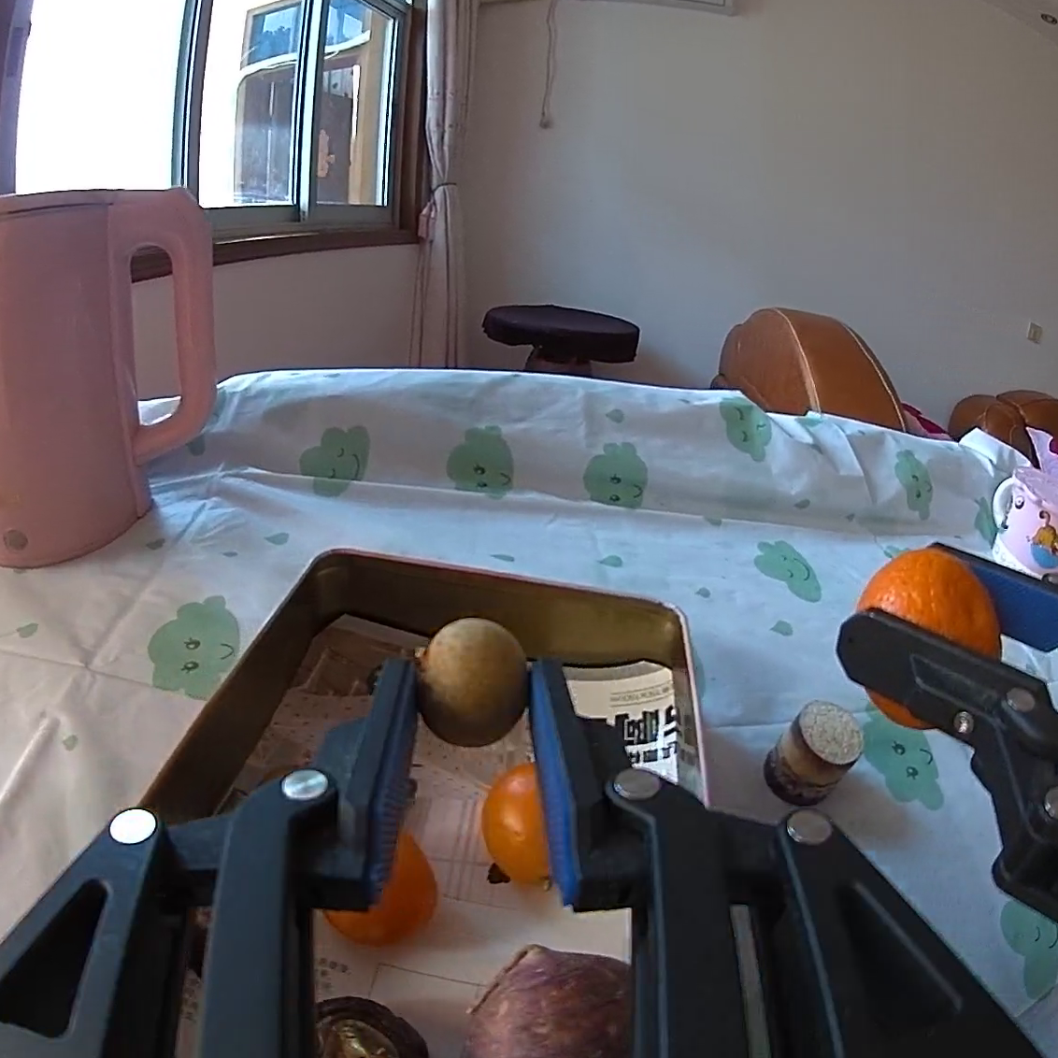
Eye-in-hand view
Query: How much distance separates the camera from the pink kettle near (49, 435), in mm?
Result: From the lens, the pink kettle near (49, 435) is about 256 mm away.
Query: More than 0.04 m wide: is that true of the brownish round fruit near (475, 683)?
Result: no
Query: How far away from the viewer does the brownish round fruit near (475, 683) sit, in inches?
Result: From where the picture was taken, the brownish round fruit near (475, 683) is about 4 in away.
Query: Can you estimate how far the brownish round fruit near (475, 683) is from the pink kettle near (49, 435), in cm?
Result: The direct distance between the pink kettle near (49, 435) and the brownish round fruit near (475, 683) works out to 29 cm.
